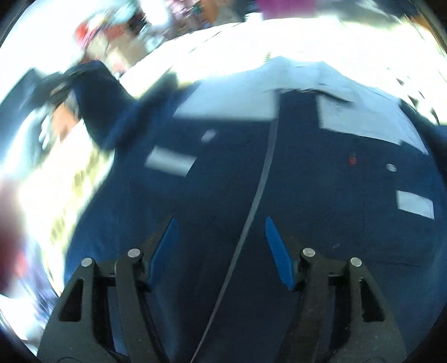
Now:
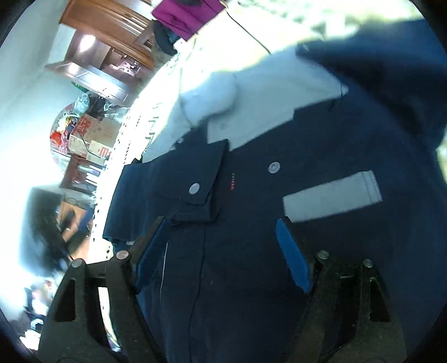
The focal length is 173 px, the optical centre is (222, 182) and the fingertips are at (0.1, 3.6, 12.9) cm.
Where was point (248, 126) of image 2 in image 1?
[363, 125]
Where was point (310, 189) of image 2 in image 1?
[408, 193]
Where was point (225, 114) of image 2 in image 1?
[340, 102]
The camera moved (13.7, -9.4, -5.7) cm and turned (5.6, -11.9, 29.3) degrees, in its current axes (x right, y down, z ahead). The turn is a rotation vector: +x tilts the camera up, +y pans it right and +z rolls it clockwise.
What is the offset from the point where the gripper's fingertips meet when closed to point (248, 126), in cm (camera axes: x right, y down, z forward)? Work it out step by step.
Match in image 1: (363, 125)
Lens distortion: too large to triangulate
Estimated depth ≈ 19.4 cm
Right of the camera ≈ 3.1 cm
Down from the camera ≈ -6.5 cm
From the fingertips = (right, down, depth) − fingertips = (3.1, -6.5, 19.4) − (0.1, 3.6, 12.9) = (3.0, -10.1, 6.5) cm
Would the fingertips close on that exact spot? no
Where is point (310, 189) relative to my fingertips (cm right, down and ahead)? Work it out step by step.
Match in image 1: (408, 193)
Lens distortion: too large to triangulate
Estimated depth ≈ 12.2 cm
Right of the camera ≈ 6.9 cm
Down from the camera ≈ 0.6 cm
From the fingertips = (right, down, depth) − fingertips = (6.9, 0.6, 12.2) − (0.1, 3.6, 12.9) = (6.8, -3.0, -0.7) cm
Would the fingertips close on that exact spot? no
